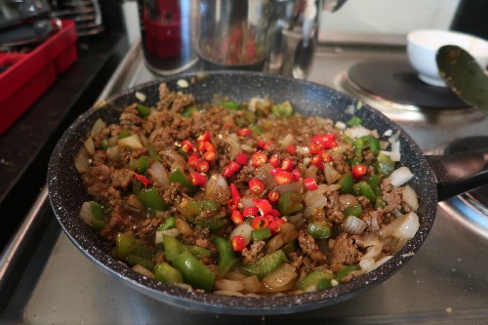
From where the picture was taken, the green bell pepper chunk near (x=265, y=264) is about 38 cm away.
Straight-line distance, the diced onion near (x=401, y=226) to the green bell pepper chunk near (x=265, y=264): 10 cm.
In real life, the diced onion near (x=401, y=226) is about 3 cm long.
